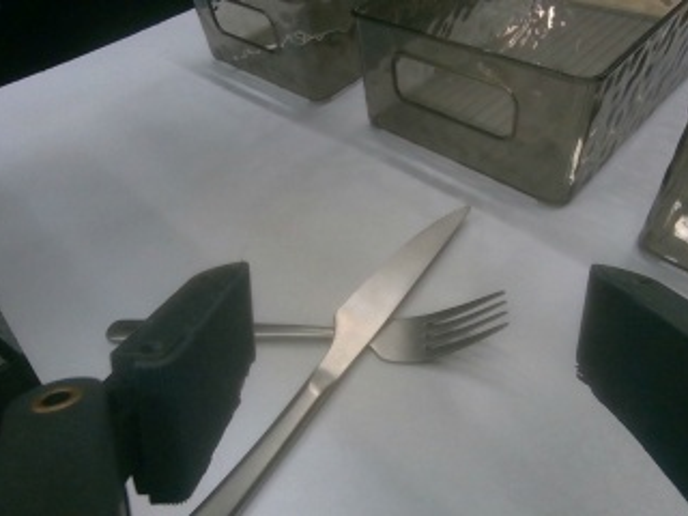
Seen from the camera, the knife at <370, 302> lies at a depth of 22.4 cm.
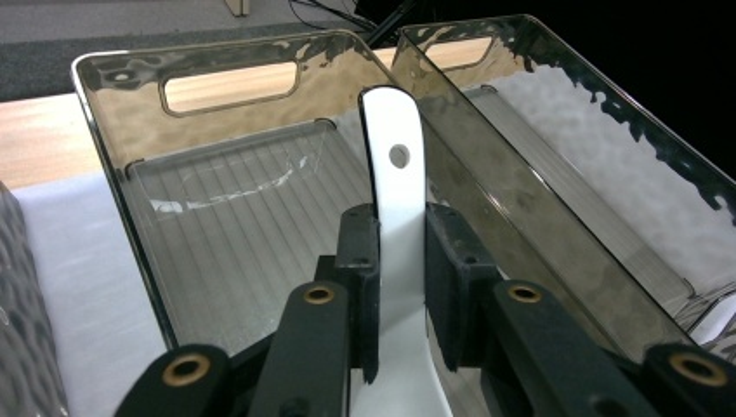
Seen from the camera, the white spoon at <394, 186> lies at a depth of 8.7 cm.
